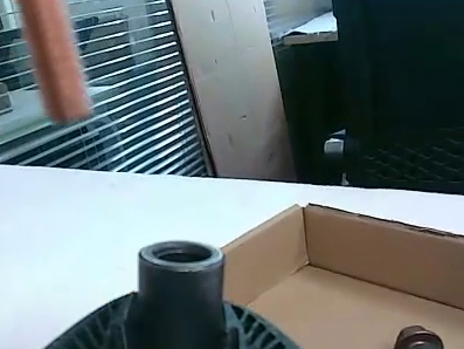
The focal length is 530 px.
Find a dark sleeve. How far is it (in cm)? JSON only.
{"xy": [179, 281], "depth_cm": 10.7}
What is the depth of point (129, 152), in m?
1.120
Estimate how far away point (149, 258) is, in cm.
11.1
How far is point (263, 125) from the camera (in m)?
1.330
